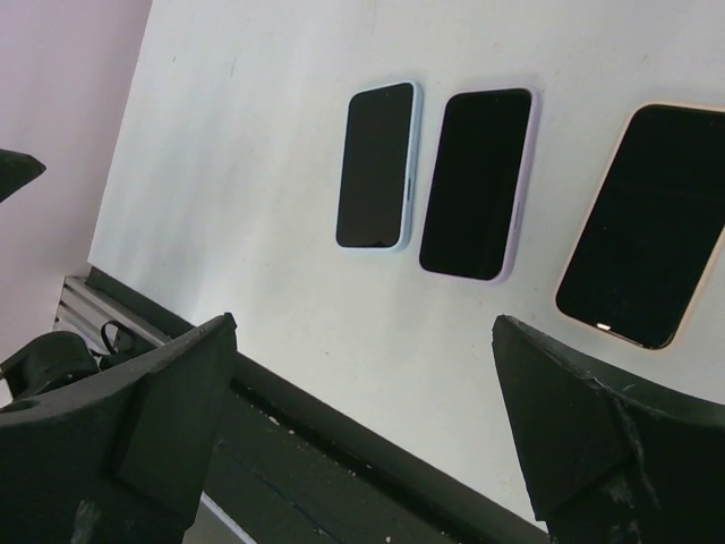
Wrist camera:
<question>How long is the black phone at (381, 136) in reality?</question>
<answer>146mm</answer>
